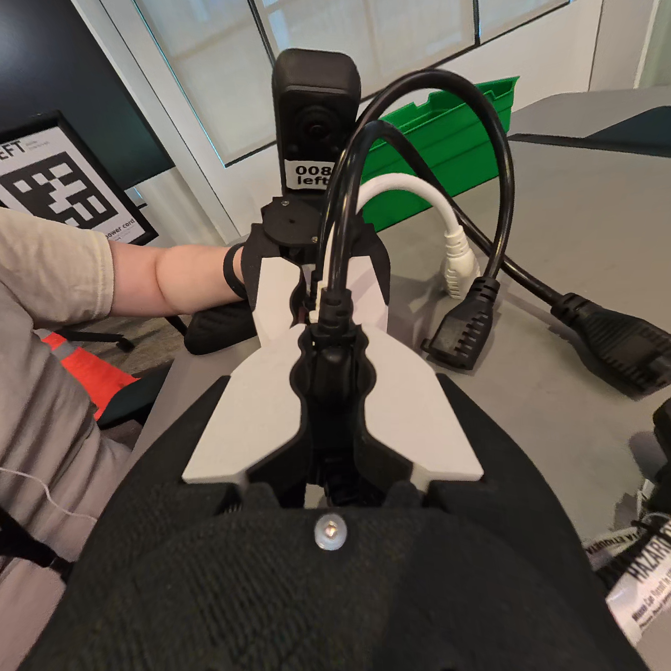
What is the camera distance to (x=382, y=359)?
3.94 inches

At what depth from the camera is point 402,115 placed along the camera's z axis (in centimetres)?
49.0

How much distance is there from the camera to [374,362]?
0.098 meters

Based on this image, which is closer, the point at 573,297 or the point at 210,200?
the point at 573,297

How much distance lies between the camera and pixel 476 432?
0.073m

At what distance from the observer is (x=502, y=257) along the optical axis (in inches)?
7.37

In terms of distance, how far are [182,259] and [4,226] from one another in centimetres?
16.4

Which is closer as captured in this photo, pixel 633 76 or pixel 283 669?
pixel 283 669

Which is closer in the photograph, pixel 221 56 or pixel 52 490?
pixel 52 490

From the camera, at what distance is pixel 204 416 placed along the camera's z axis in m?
0.078

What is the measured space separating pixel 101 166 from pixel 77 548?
2.760 ft

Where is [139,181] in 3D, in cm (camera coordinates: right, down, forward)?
(-80.9, -63.6, 116.0)

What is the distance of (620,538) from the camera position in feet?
0.338

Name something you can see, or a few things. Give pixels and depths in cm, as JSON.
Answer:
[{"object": "black plug", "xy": [332, 312], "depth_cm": 11.9}]

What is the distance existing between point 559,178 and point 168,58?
289.2 cm

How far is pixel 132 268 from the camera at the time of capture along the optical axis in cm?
35.8

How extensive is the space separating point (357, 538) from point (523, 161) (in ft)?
1.705

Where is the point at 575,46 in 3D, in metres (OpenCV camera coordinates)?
(1.931, -2.328, 2.269)
